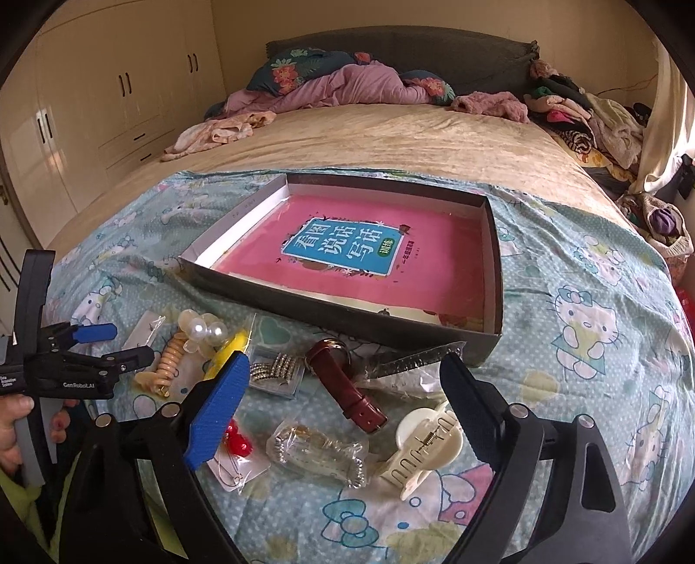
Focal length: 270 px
What's the camera's distance to point (225,86)? In centimetres, please. Number only. 208.2
What's the camera's distance to point (353,66)? In centimetres, please. Number only. 111.1
What's the camera's distance to point (181,281)? In centimetres, please. Number only. 25.4
What's the camera's distance to point (206,418)? In centimetres, please. Number only. 7.0
What's the camera's distance to point (158,185)? In centimetres, please. Number only. 53.4
What's the camera's distance to point (468,234)? In centimetres, please. Number only. 29.7
In three-dimensional space, how far apart are point (206,418) and point (468,234)? In centimetres, please. Number only. 31.8
Tell me the distance from the viewpoint to point (472,362). In centimetres, please. Number only. 17.7
